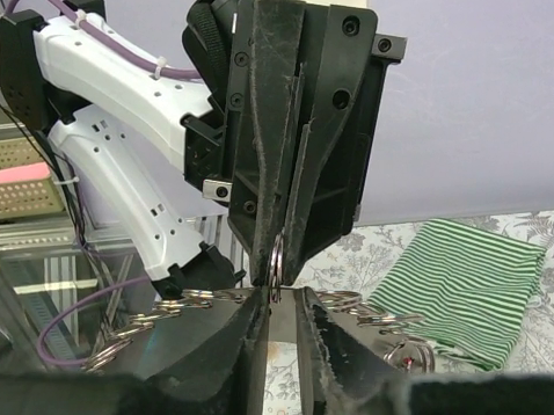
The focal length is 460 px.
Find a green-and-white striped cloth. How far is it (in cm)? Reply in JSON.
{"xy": [471, 279], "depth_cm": 65.2}
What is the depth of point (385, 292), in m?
0.65
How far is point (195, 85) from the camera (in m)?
0.36
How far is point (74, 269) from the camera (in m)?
0.78
